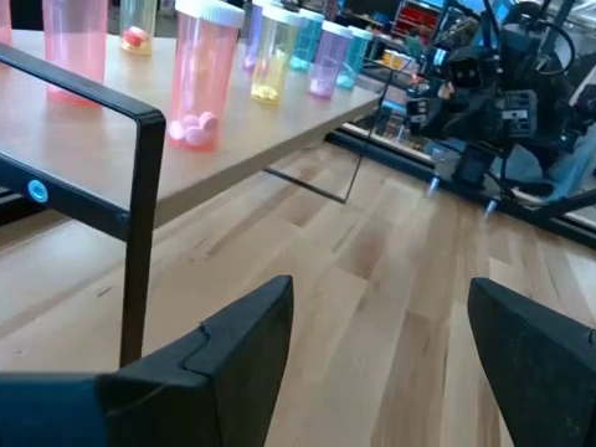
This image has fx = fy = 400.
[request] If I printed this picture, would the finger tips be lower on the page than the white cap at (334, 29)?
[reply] yes
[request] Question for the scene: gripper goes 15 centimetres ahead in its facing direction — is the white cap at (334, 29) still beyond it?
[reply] yes
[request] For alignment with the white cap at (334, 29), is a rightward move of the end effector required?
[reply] no
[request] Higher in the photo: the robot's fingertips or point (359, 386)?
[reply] the robot's fingertips
